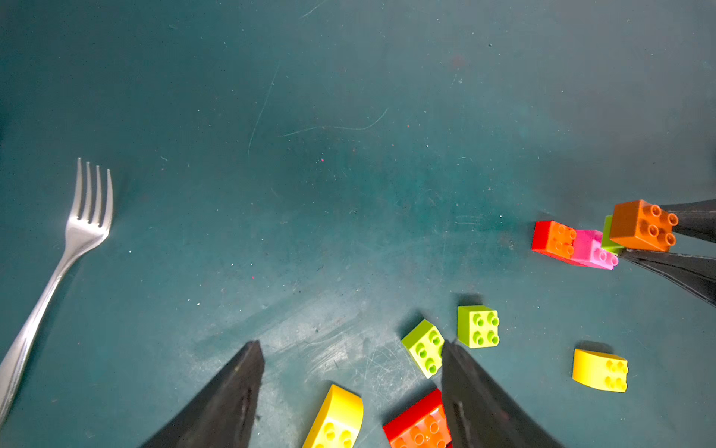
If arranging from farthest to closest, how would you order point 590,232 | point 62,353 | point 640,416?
point 640,416, point 590,232, point 62,353

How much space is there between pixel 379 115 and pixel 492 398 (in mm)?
226

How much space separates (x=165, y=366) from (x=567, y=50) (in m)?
0.513

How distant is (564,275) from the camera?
283 mm

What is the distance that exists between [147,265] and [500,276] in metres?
0.324

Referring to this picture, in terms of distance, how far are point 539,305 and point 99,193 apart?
16.37 inches

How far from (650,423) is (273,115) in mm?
536

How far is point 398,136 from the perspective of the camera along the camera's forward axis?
0.814 feet

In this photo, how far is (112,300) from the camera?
0.189m

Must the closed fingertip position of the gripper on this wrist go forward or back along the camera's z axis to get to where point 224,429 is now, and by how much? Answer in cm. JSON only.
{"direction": "back", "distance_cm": 2.3}

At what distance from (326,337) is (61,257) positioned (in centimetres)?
20.7

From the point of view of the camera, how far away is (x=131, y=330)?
19.1 cm

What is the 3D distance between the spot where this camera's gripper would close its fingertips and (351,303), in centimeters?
13.6

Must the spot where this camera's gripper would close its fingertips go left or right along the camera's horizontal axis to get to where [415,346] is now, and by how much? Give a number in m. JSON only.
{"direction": "right", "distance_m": 0.055}

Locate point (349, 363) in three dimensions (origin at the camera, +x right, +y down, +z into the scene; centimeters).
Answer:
(-0.4, 12.3, 22.5)

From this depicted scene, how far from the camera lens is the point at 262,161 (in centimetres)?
21.9

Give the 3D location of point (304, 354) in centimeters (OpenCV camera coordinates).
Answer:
(-4.3, 11.1, 21.7)

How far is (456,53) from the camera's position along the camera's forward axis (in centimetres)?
26.8

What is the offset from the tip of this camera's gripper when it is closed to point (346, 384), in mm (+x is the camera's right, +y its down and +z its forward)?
(-7, 89, 128)

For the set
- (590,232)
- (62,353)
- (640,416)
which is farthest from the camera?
(640,416)

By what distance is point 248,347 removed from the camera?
89 mm

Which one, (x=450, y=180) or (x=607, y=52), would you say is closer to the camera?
(x=450, y=180)

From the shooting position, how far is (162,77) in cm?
20.5

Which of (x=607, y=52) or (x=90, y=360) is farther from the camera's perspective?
(x=607, y=52)

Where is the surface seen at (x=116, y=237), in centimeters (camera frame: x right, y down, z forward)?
(-18.3, 1.4, 19.2)

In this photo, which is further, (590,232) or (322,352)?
(590,232)

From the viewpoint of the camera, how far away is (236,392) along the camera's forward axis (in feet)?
0.246
